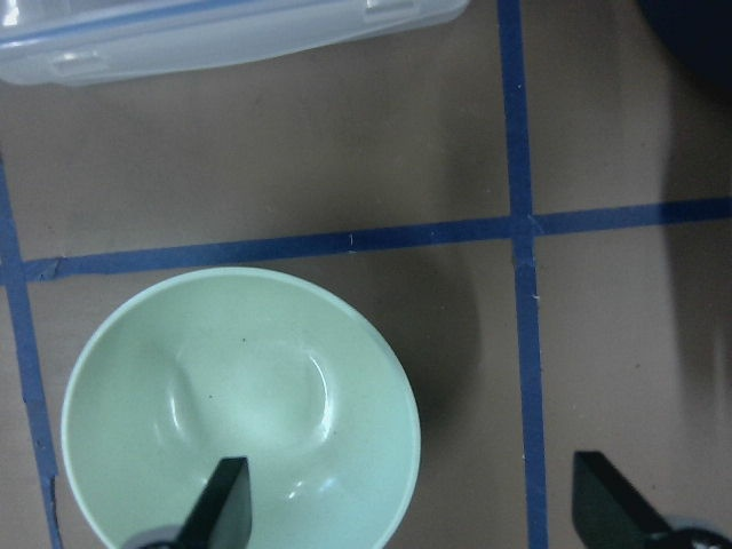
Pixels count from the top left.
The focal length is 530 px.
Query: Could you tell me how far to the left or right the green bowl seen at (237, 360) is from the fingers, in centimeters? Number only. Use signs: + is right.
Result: -7.3
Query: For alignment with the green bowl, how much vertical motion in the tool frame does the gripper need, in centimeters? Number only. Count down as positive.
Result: -0.8
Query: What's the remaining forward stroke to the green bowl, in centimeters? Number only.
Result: 8.9
